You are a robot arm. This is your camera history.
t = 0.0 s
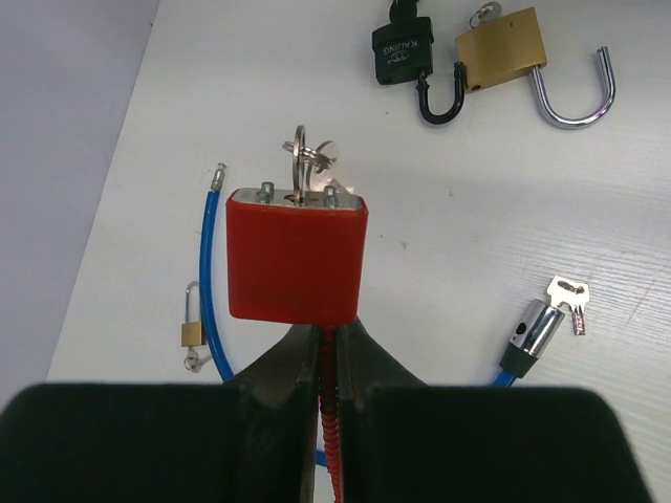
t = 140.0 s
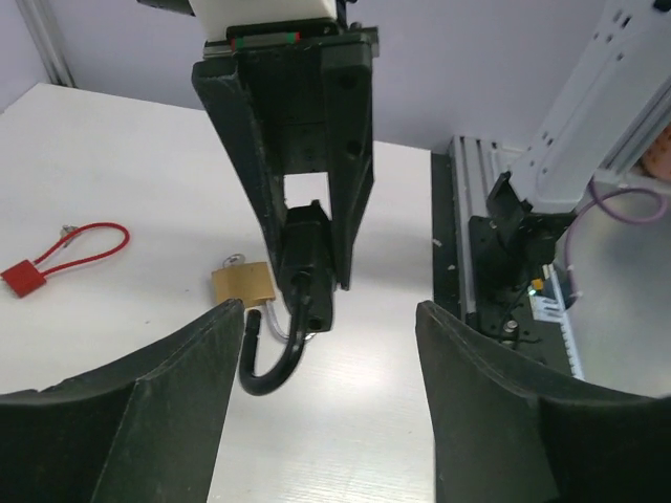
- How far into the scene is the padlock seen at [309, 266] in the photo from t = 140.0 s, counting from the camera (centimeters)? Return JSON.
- {"answer_cm": 19.5}
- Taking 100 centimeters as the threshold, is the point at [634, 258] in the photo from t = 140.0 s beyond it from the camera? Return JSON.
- {"answer": false}
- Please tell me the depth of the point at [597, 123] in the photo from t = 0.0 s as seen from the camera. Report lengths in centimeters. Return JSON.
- {"answer_cm": 32.5}
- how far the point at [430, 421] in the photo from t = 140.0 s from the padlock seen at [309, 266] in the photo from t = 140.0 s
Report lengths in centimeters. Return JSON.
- {"answer_cm": 29.3}
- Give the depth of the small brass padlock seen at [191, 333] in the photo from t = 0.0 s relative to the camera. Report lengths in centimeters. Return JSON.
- {"answer_cm": 44.8}
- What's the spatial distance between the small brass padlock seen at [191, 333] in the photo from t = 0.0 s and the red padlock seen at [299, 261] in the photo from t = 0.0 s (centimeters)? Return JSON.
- {"answer_cm": 39.3}
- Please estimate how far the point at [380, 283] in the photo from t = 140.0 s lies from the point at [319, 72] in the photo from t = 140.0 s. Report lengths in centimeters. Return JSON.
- {"answer_cm": 35.8}
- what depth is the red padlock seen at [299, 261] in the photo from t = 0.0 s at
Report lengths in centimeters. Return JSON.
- {"answer_cm": 9.5}
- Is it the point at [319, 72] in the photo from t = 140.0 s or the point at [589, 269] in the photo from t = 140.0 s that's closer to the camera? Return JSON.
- {"answer": "point at [319, 72] in the photo from t = 140.0 s"}
